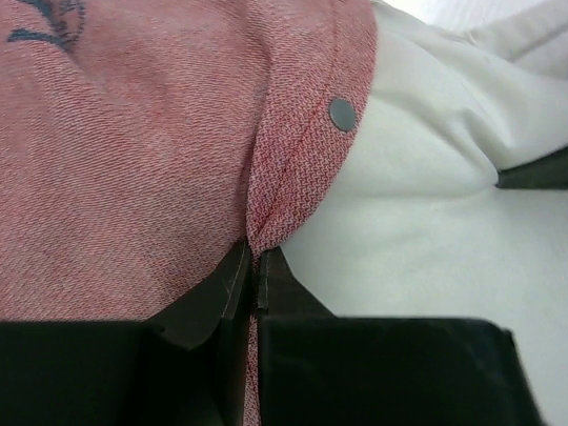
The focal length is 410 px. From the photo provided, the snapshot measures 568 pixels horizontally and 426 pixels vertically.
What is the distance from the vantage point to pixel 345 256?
0.157 meters

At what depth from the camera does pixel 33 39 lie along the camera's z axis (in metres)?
0.143

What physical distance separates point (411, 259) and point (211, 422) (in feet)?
0.370

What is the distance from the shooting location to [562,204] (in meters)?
0.173

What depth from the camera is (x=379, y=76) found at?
0.157 m

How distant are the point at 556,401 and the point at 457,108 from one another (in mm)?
115

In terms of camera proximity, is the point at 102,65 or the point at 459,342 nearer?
the point at 459,342

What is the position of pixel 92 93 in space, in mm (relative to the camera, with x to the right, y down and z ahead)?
(-67, -42, 140)

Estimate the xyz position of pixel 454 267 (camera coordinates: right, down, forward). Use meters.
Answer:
(0.066, 0.021, 0.161)

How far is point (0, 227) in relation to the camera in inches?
5.15

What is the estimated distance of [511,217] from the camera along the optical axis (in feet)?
0.557

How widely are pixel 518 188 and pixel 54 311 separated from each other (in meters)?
0.178

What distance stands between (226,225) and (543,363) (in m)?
0.131

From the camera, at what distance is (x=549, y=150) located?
0.147 meters

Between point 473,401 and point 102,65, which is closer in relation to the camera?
point 473,401

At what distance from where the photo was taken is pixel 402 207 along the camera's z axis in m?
0.160

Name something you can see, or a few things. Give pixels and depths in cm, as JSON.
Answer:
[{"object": "pillow", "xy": [438, 234], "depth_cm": 16.2}, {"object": "metal snap", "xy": [342, 113], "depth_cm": 13.8}]
